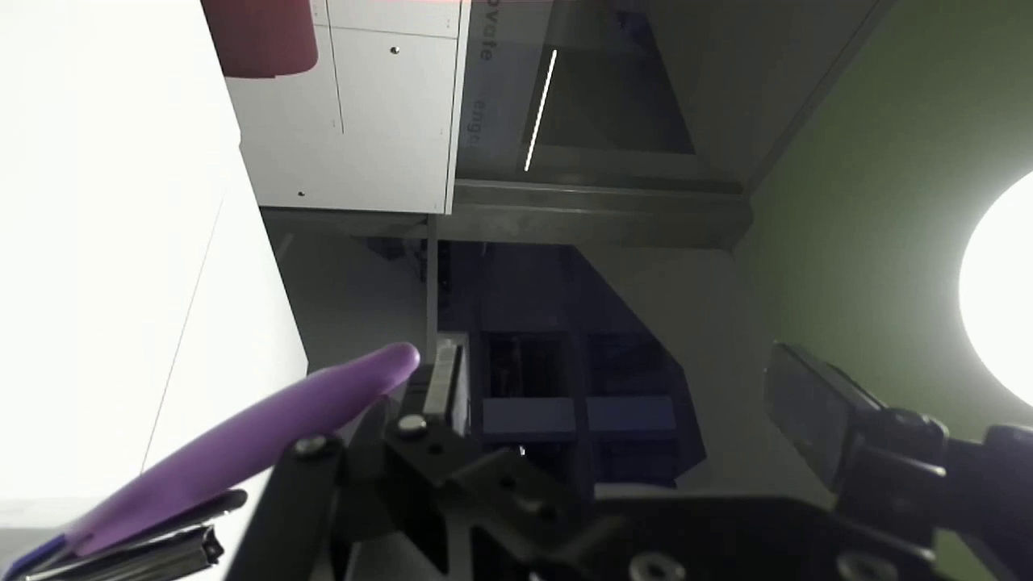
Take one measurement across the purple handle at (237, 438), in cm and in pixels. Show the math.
True size ≈ 2.3 cm
Endpoints: (227, 419), (257, 473)
Size in the image = √((257 − 227)² + (473 − 419)²) = 62 px
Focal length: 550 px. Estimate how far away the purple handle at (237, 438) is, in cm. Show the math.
Distance from the camera = focal length × true size ÷ size in the image = 550 × 2.3 ÷ 62 = 20.4 cm
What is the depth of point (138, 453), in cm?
58.0
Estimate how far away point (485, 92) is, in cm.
234.4
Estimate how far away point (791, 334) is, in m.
2.79
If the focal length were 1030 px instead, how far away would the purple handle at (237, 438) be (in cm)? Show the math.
Distance from the camera = focal length × true size ÷ size in the image = 1030 × 2.3 ÷ 62 = 38.2 cm
